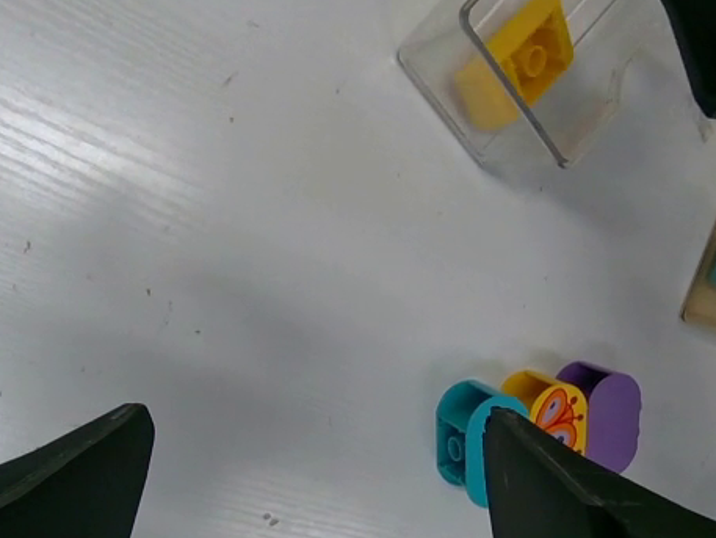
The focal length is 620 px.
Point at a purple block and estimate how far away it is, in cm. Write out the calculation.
Position in the image: (613, 392)
Endpoints: (591, 364), (628, 465)
Size in the image = √((628 - 591)² + (465 - 364)²) = 108 px
True size ≈ 6.3 cm
Depth = focal length · true size / size in the image = 620 · 6.3 / 108 = 36.2 cm
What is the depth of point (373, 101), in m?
0.29
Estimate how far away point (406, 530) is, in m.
0.35
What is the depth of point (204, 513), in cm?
30.6
